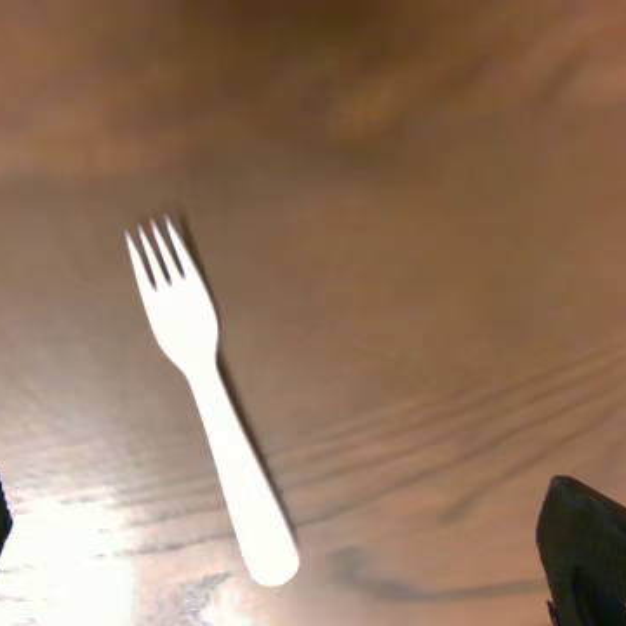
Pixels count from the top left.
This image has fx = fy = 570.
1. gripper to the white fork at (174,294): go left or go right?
Left.
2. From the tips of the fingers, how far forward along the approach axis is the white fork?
5.5 in.
